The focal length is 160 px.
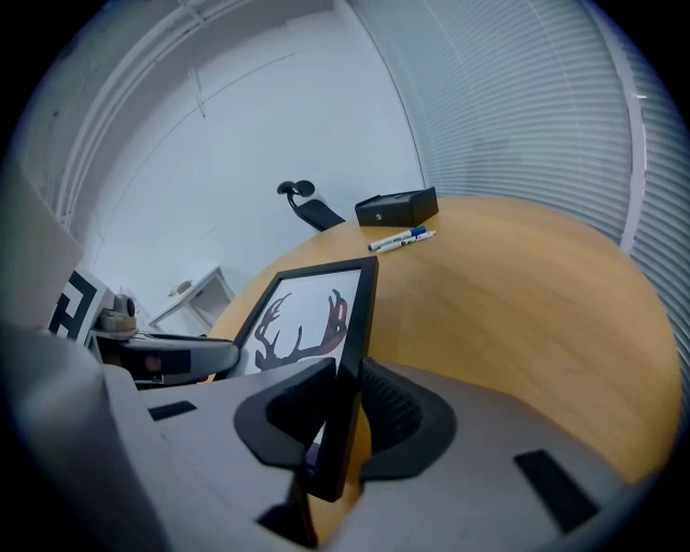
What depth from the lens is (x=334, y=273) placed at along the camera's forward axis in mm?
170

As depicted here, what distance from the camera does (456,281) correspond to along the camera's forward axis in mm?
205

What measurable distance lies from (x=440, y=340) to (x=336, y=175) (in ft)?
4.728

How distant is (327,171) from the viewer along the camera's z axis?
4.034 feet

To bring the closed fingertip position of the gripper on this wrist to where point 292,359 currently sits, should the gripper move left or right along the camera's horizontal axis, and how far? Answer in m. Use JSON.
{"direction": "left", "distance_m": 0.038}

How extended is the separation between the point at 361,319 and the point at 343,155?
146.3cm

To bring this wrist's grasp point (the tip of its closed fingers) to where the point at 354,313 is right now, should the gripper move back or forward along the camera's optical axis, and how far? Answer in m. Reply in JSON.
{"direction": "forward", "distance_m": 0.024}

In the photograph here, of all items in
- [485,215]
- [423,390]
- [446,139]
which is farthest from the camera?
[446,139]

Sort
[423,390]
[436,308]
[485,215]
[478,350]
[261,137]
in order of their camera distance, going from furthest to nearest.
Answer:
[261,137]
[485,215]
[436,308]
[478,350]
[423,390]

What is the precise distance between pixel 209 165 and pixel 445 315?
6.386 ft

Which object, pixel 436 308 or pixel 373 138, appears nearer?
pixel 436 308

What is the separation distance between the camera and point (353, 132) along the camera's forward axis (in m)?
1.072

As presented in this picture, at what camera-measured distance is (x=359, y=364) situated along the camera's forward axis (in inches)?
4.14

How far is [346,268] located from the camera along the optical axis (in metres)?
0.165

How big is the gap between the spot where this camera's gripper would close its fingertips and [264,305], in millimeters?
110

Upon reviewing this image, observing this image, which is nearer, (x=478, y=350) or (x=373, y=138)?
(x=478, y=350)

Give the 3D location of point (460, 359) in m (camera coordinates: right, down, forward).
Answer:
(0.106, 0.078, 0.123)

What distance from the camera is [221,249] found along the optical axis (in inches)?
57.13

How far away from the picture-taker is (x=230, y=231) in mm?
1380

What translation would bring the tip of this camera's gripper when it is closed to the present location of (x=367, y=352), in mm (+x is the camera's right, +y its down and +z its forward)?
(23, 5, 10)

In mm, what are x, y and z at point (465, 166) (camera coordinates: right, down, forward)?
(610, -561, 633)

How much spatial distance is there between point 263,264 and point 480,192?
6.005 ft

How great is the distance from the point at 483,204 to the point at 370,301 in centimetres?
58.9

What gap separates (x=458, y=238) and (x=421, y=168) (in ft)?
3.520

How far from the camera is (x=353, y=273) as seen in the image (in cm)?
16.0

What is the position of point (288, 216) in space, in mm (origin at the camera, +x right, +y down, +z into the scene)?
(-527, -541, 1387)

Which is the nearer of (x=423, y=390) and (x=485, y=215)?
(x=423, y=390)
